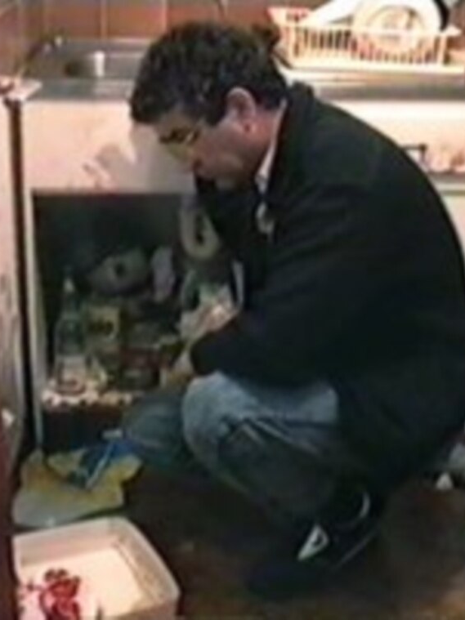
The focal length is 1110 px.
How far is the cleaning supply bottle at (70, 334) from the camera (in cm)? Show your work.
Edge pixels: (70, 276), (67, 393)
True size ≈ 25.9 cm
Size in pixels = √((70 − 67)² + (393 − 276)²) = 117 px
Depth = focal length × true size / size in pixels = 1110 × 25.9 / 117 = 245.7 cm
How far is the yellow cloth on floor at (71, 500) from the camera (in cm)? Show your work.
Edge pixels: (20, 469), (140, 467)
True size ≈ 24.7 cm
Size in pixels = √((140 − 20)² + (469 − 467)²) = 120 px
Depth = focal length × true size / size in pixels = 1110 × 24.7 / 120 = 228.5 cm
